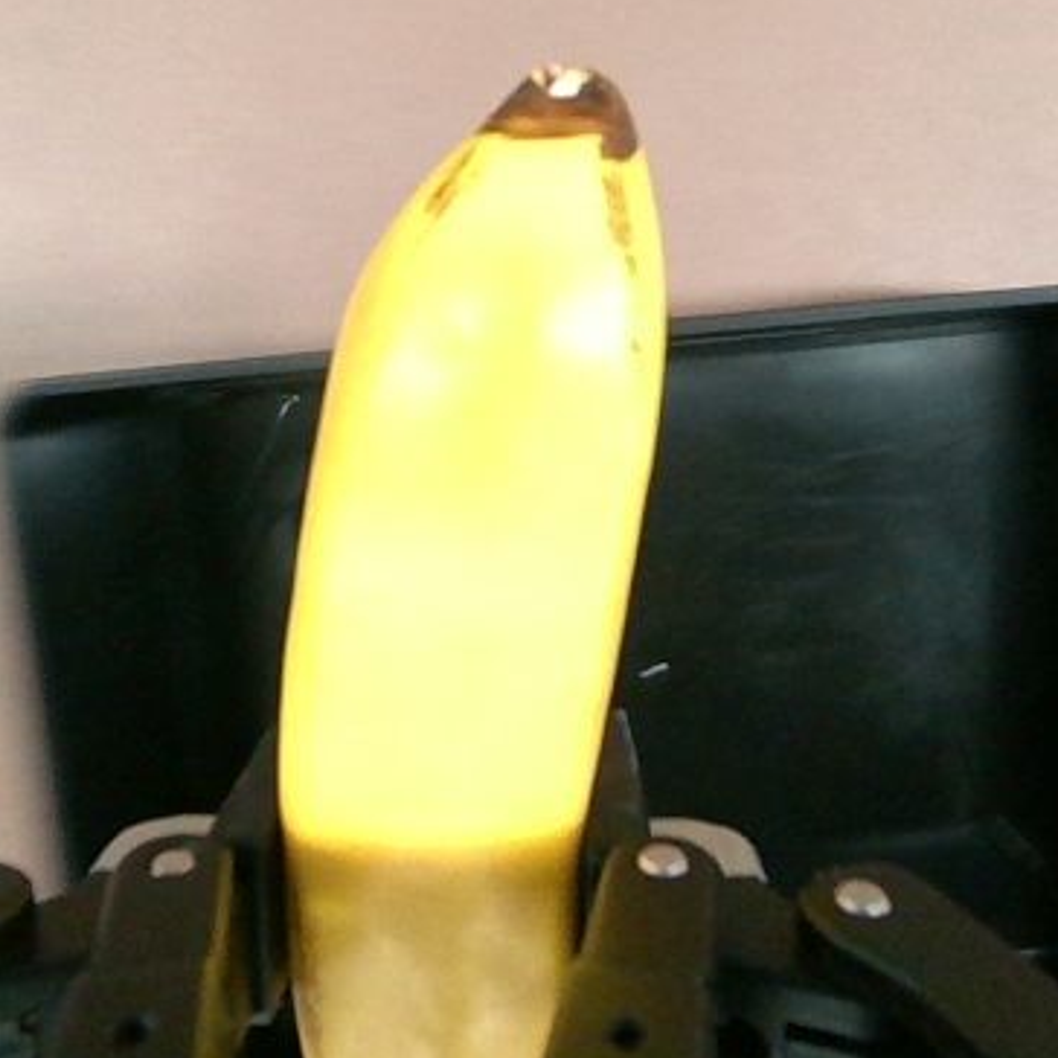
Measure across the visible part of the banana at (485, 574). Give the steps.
Real size ≈ 3.5 cm
Opposite edges: (301, 544), (625, 597)
Size in pixels = sqrt((625 - 301)^2 + (597 - 544)^2) = 328 px
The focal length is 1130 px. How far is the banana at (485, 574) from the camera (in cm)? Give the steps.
Depth = focal length * real size / size in pixels = 1130 * 3.5 / 328 = 12.1 cm
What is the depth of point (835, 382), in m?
0.36
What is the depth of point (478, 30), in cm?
35.3
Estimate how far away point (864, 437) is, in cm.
36.2
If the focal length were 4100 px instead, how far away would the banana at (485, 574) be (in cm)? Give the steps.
Depth = focal length * real size / size in pixels = 4100 * 3.5 / 328 = 43.8 cm
